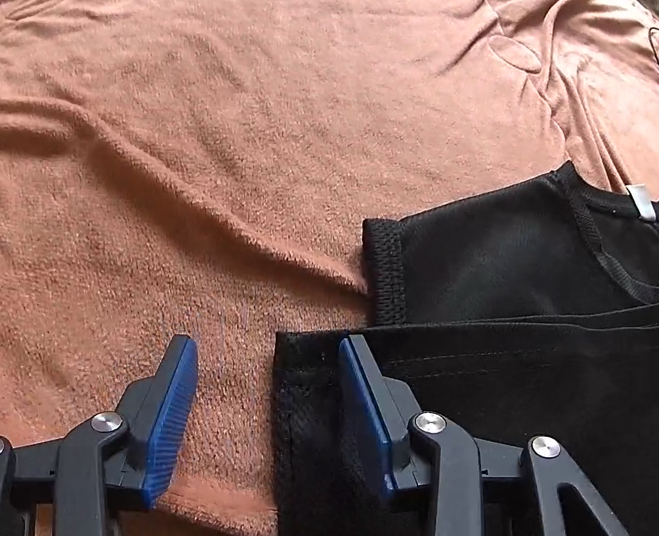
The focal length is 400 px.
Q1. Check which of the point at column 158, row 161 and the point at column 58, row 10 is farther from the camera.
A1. the point at column 58, row 10

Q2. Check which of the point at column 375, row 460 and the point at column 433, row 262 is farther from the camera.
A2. the point at column 433, row 262

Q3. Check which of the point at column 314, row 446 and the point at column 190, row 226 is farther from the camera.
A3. the point at column 190, row 226

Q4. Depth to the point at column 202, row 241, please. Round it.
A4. 13 centimetres

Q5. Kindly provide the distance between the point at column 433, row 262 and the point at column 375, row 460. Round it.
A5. 9 centimetres

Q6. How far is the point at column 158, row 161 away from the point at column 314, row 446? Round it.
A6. 12 centimetres

